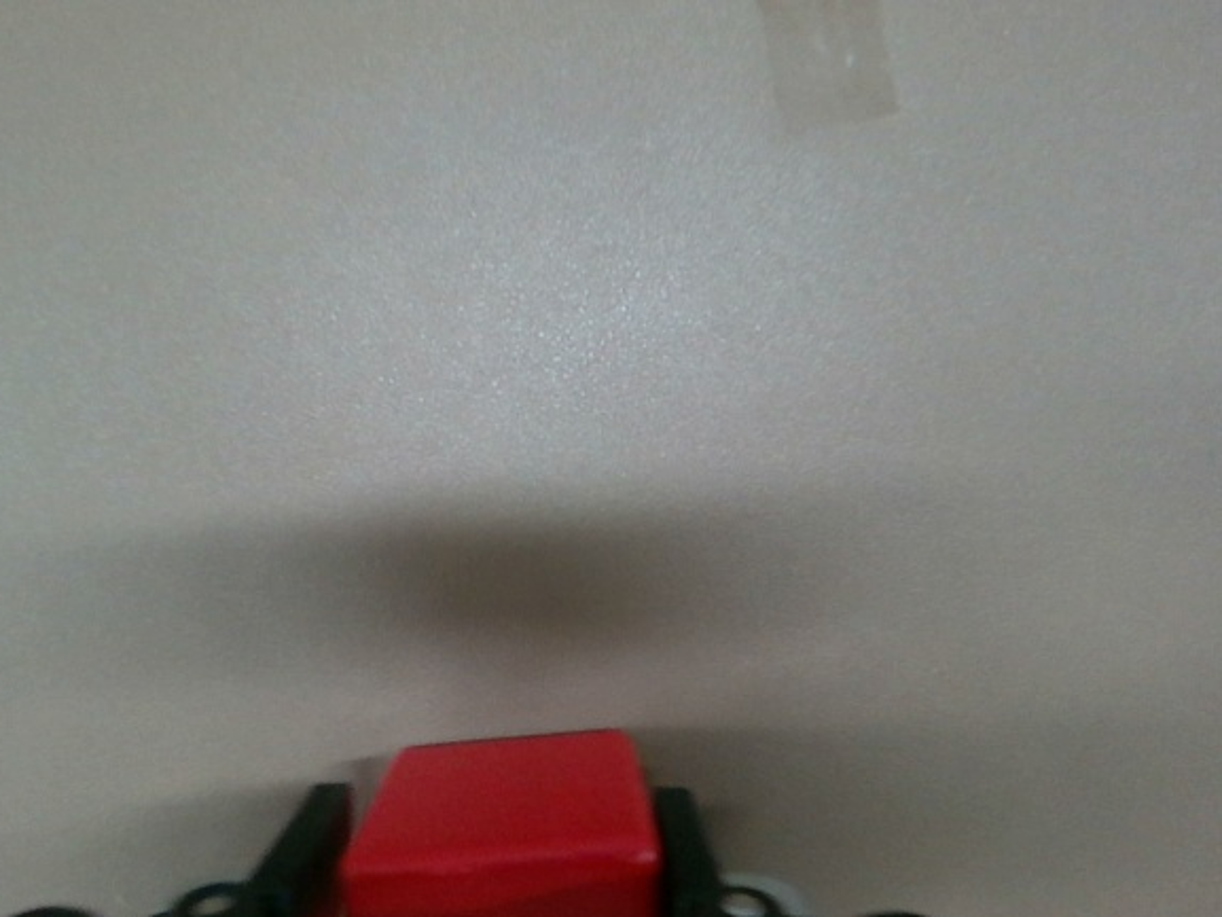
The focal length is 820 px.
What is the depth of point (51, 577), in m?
0.162
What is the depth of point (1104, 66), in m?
0.153
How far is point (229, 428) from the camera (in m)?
0.159
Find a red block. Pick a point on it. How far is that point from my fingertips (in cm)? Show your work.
Where the fingertips would meet: at (499, 827), depth ≈ 16.4 cm
Red block: at (505, 858), depth ≈ 12.2 cm
Ahead = object depth - fingertip depth = 12.2 - 16.4 = -4.2 cm
Right of the fingertips ≈ 0.3 cm
Down from the fingertips ≈ -1.1 cm
Straight-line distance = √(ahead² + right² + down²) = √((-4.2)² + 0.3² + (-1.1)²) = 4.4 cm
